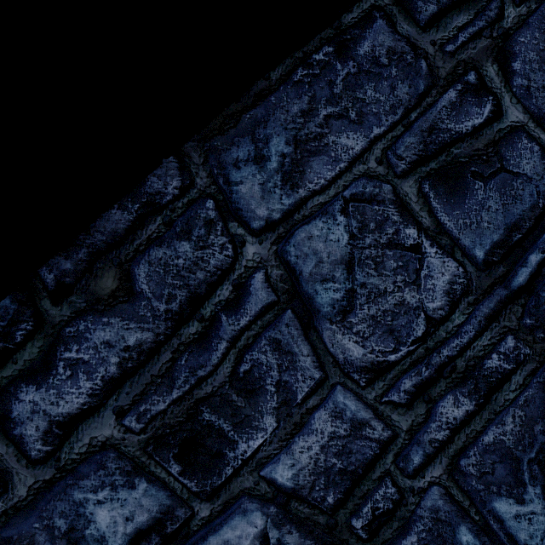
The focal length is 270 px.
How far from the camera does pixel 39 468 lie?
1143 millimetres

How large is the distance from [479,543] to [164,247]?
1967 mm

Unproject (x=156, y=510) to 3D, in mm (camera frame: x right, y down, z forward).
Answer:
(-496, 1015, 1162)

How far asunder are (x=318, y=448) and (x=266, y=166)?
51.5 inches

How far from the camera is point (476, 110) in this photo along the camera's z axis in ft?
4.49

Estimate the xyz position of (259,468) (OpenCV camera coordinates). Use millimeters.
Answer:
(-58, 865, 1200)

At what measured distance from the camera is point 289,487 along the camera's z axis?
1204 millimetres

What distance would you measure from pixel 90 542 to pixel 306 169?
1.87m

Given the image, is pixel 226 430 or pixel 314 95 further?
pixel 314 95

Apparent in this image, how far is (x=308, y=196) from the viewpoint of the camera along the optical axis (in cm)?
129

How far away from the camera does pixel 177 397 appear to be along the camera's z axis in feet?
3.92

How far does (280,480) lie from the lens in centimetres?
120

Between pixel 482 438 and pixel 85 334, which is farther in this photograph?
pixel 482 438

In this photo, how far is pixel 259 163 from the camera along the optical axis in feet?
4.20

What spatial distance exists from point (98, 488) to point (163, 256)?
3.33 ft

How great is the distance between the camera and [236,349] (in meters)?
1.22

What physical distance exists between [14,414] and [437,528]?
192cm

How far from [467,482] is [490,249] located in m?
1.09

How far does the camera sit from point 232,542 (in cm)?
117

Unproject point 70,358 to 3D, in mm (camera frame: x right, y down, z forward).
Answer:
(-873, 373, 1176)
